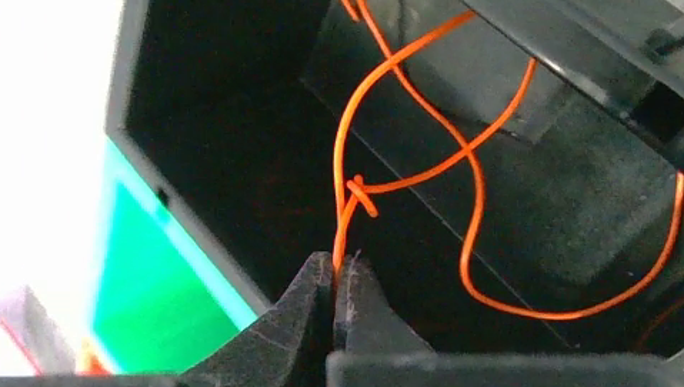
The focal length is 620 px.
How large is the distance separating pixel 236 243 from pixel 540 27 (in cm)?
11.3

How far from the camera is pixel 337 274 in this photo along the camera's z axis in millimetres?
132

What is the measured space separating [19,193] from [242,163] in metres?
0.376

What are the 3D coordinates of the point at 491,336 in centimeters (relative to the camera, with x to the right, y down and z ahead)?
(4.7, 4.5, 19.4)

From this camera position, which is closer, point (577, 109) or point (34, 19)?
point (577, 109)

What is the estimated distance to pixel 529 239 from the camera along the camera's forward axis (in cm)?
19.6

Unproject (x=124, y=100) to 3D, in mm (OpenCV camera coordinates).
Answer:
(-64, -27, 186)

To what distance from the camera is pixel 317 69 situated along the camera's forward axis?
0.236 metres

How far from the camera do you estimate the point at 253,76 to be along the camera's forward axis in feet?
0.717

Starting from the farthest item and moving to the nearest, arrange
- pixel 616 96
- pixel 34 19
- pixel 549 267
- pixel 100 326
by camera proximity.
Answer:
pixel 34 19
pixel 100 326
pixel 549 267
pixel 616 96

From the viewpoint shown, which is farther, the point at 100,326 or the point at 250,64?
the point at 100,326

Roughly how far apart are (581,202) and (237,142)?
0.362 ft

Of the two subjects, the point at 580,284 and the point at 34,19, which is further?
the point at 34,19

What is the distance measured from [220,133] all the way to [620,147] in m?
0.123

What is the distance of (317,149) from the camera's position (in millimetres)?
219

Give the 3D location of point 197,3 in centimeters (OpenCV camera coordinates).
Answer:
(-4.0, -5.3, 17.5)

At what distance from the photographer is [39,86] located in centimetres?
42.8

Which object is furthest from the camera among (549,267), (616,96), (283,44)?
(283,44)

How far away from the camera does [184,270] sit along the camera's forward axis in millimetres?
294

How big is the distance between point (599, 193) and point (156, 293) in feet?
0.659

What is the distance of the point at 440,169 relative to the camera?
8.10 inches

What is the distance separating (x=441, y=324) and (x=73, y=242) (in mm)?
376

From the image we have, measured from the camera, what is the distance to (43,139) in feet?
1.497
